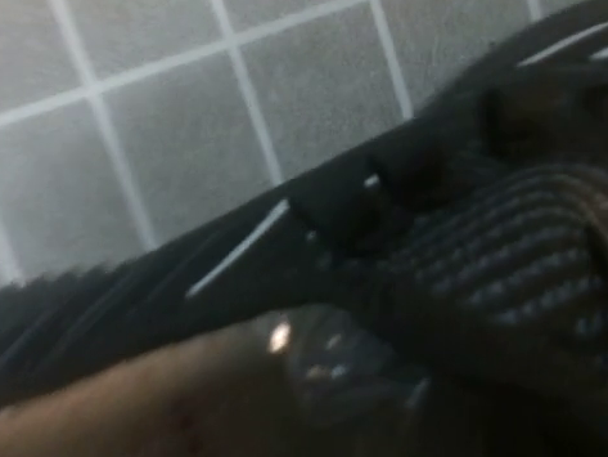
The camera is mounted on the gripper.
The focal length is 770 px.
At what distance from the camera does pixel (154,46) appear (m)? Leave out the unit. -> 0.204
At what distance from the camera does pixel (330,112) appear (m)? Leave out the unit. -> 0.210
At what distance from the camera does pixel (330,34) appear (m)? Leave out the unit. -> 0.208
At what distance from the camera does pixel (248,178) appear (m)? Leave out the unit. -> 0.210
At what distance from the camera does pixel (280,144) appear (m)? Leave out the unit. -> 0.210
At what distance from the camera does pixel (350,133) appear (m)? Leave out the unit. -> 0.211
